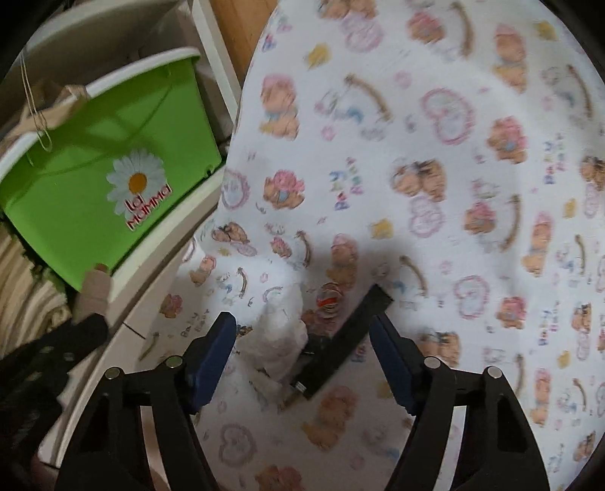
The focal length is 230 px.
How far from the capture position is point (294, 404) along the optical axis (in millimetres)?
139

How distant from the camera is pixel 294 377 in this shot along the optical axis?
0.146 m

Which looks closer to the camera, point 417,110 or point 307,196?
point 417,110

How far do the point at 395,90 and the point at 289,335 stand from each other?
175mm

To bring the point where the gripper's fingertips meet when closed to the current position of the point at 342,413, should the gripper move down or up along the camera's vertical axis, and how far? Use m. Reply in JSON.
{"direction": "down", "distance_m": 0.070}

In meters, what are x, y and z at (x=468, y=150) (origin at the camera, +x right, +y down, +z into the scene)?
(0.103, -0.064, 0.106)

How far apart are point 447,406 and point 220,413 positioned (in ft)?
0.531

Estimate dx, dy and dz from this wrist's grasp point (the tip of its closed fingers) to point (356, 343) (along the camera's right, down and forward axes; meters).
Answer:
(0.038, 0.029, 0.029)

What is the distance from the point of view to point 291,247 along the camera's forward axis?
7.90 inches

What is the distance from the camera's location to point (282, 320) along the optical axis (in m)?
0.160

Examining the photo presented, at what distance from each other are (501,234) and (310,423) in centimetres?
18.4

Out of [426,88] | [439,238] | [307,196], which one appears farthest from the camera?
[307,196]

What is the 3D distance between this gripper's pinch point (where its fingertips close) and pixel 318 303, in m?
0.061

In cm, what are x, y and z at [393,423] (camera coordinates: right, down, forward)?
(5.9, 11.0, 11.3)

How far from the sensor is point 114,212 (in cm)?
26.3

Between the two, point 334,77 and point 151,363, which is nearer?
point 334,77

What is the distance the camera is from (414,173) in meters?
0.133

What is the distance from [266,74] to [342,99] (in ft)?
0.180

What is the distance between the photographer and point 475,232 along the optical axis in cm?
12.8

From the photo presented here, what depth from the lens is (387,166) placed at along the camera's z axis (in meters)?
0.139

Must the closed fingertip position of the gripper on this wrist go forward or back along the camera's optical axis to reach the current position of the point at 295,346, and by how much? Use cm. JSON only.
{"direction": "forward", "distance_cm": 2.1}

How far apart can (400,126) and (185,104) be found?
14.96 inches

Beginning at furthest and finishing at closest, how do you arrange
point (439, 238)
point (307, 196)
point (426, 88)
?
point (307, 196)
point (439, 238)
point (426, 88)

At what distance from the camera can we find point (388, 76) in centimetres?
10.4

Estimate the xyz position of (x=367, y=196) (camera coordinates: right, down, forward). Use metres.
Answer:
(0.045, -0.041, 0.156)

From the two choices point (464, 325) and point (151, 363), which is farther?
point (151, 363)

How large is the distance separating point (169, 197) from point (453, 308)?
1.408ft
